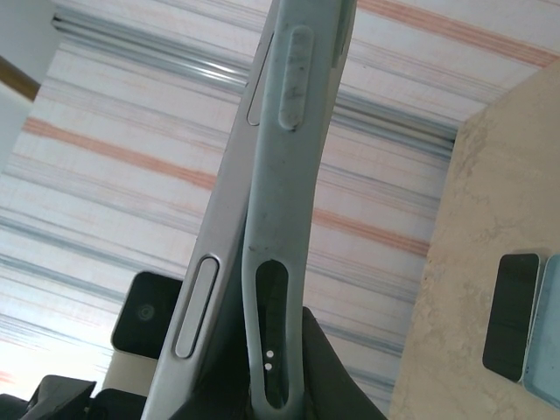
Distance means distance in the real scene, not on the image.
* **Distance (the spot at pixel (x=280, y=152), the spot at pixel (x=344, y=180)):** 732 mm
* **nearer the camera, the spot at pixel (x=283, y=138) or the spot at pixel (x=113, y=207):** the spot at pixel (x=283, y=138)
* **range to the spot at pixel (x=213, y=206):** 80 mm
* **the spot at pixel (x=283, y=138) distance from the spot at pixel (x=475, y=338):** 524 mm
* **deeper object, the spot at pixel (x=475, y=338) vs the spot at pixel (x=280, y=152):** the spot at pixel (x=475, y=338)
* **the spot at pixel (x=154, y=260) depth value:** 749 mm
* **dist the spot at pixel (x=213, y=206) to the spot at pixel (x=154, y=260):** 724 mm
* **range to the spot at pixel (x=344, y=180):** 780 mm
